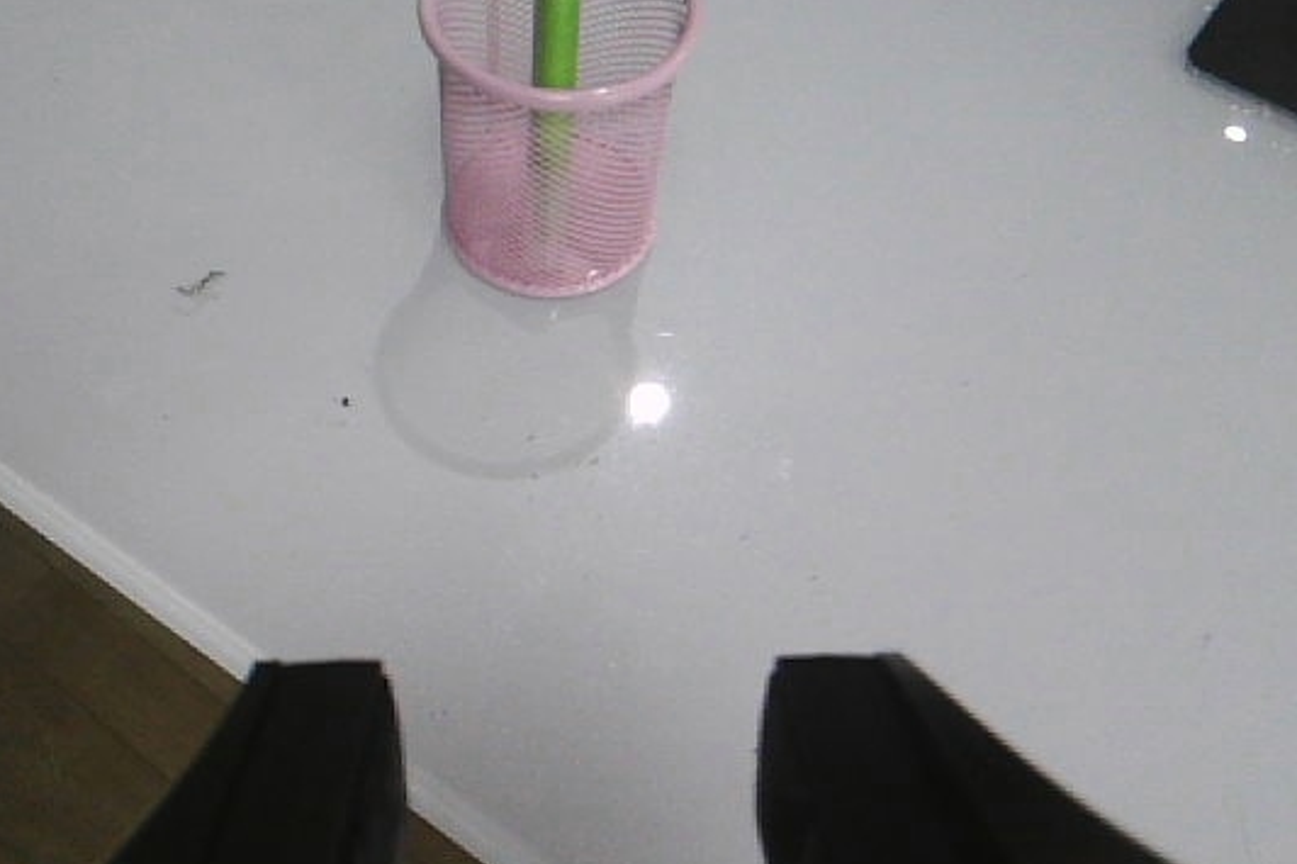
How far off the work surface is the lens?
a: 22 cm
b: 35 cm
b
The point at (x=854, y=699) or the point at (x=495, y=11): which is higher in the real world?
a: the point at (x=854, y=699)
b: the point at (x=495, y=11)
a
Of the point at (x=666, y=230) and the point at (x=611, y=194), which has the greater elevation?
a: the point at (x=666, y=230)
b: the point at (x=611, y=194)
b
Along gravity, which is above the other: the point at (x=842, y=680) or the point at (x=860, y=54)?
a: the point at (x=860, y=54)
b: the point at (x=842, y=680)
b
